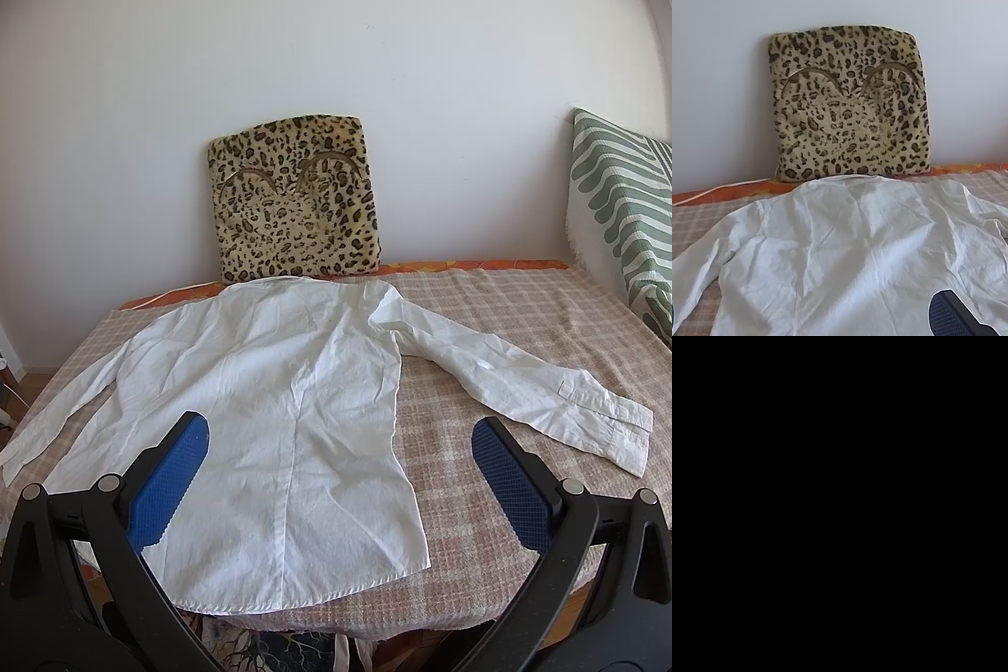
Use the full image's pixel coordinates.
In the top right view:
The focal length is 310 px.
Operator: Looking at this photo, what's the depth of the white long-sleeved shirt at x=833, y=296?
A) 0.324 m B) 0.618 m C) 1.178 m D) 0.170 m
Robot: A) 0.324 m
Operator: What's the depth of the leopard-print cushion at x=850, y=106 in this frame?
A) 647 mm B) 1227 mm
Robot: A) 647 mm
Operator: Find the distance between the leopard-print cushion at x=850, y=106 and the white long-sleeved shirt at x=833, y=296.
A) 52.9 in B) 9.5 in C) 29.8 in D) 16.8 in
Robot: D) 16.8 in
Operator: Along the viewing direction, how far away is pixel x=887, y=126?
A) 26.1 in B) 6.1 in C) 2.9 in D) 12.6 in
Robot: A) 26.1 in
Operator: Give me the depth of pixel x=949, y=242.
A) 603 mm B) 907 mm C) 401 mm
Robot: C) 401 mm
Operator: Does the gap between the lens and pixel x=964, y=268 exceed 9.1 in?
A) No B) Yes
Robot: B) Yes
